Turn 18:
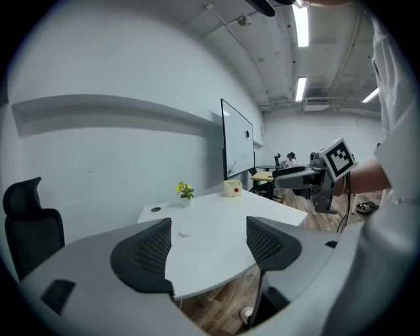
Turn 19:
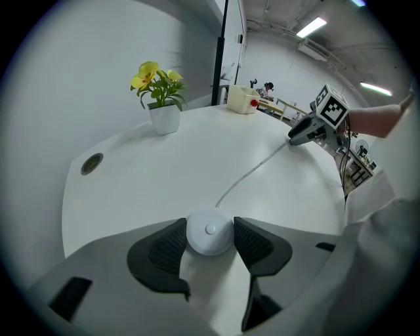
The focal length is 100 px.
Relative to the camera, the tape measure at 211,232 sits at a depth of 8.5cm.
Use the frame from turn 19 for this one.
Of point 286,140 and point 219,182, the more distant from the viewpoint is point 286,140.
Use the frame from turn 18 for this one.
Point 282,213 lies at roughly 39.7cm from the camera.
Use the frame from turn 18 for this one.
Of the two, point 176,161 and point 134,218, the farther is point 176,161.
